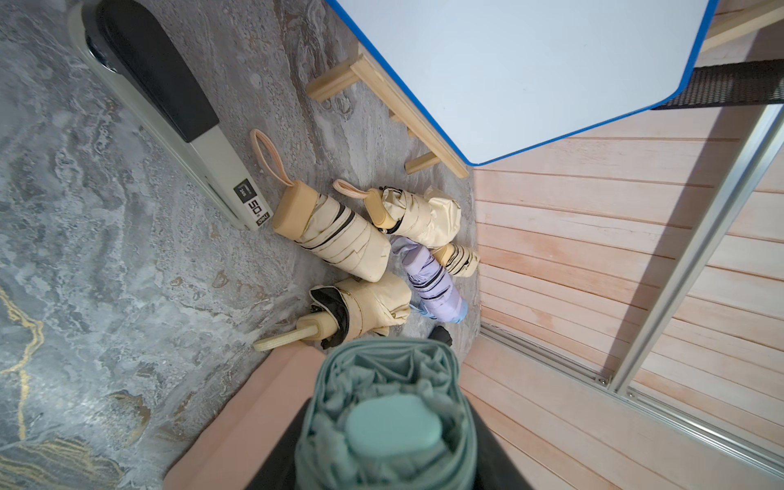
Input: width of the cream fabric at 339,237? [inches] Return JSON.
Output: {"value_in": 2.4}
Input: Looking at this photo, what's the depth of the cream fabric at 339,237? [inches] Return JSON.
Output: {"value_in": 11.9}
